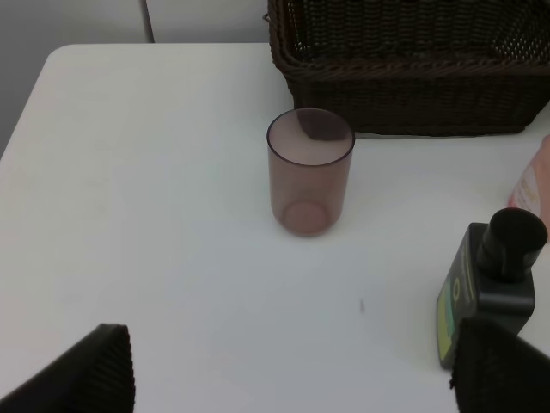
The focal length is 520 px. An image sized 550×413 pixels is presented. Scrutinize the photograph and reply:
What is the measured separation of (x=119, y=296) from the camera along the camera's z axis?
42.8 centimetres

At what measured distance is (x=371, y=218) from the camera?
1.568ft

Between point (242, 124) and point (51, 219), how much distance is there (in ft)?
0.697

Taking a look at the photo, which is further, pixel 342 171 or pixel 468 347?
pixel 342 171

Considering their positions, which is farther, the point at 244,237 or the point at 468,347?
the point at 244,237

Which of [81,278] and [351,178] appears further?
[351,178]

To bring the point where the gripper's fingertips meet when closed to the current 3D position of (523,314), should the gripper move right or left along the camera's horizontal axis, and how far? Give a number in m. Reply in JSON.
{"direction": "right", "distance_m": 0.138}

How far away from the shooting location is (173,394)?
0.377 m

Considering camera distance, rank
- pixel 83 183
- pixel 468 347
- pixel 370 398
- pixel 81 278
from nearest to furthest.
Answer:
pixel 468 347 → pixel 370 398 → pixel 81 278 → pixel 83 183

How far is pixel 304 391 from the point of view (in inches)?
14.87

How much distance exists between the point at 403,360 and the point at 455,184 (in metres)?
0.193

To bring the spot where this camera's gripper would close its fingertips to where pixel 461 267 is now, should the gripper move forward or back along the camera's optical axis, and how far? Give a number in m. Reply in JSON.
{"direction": "forward", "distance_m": 0.226}

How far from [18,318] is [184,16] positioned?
0.412 metres

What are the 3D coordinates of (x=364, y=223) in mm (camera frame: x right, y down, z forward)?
(78, 12, 475)

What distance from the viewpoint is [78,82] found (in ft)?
1.983

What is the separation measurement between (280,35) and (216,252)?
0.216 metres

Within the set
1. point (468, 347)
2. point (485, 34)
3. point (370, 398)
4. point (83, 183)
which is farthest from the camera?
point (485, 34)

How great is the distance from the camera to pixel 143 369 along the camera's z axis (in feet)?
1.274

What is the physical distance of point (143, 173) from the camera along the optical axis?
20.24 inches

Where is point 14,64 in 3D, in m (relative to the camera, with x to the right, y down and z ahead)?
(-0.352, -0.193, 0.699)

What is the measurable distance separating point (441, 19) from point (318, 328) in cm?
39.9

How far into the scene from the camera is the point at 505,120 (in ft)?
1.712

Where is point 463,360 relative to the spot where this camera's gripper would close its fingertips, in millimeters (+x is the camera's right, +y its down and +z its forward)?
(37, 3, -7)

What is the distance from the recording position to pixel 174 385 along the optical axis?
0.381 metres

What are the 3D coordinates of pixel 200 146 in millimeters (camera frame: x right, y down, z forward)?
(-81, -65, 539)

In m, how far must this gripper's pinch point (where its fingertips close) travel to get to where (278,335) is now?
0.289

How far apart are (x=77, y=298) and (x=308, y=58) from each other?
0.367 metres
